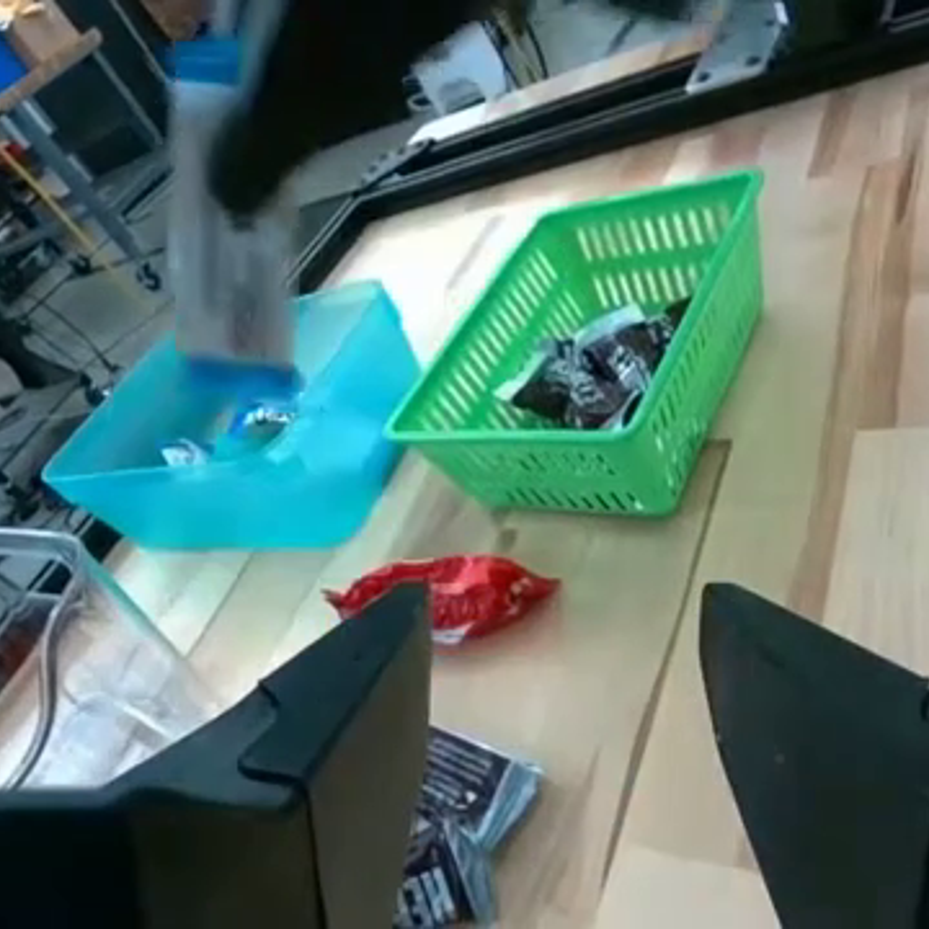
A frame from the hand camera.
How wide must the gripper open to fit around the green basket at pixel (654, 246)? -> ~16.5 cm
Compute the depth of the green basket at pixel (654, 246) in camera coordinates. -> ~37.7 cm
